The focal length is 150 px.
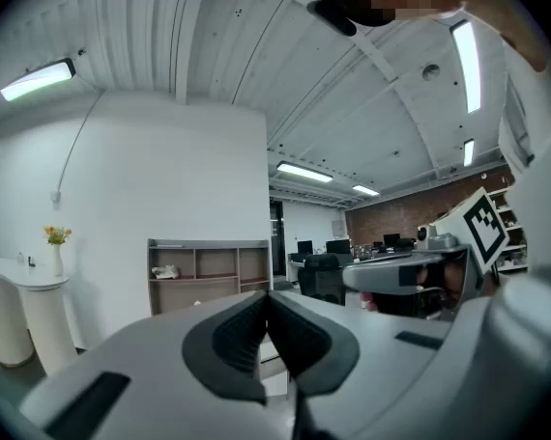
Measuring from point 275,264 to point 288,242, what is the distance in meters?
0.777

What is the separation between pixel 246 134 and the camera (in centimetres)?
142.7

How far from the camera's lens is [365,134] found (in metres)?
2.008

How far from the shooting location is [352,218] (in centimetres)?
532.1

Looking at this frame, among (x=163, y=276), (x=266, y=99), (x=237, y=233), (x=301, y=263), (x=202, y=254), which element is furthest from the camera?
(x=301, y=263)

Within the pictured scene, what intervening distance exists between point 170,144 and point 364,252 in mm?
3352

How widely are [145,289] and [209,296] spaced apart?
0.492m

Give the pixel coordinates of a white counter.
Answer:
[15,273]

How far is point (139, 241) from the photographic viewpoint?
823mm

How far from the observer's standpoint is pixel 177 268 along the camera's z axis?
922 mm

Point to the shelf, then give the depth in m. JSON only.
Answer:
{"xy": [212, 273], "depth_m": 1.042}

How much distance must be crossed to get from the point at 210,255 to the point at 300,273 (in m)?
0.959

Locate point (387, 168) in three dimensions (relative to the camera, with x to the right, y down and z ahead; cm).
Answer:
(274.2, -125.8, 301.6)

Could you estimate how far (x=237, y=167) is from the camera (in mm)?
1310

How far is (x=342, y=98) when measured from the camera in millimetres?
1407

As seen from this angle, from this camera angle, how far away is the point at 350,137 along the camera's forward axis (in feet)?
6.951

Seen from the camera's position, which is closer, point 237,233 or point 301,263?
point 237,233

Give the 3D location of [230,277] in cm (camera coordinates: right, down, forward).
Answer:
(-32.2, 41.8, 98.4)

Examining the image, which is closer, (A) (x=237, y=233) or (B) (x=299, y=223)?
(A) (x=237, y=233)
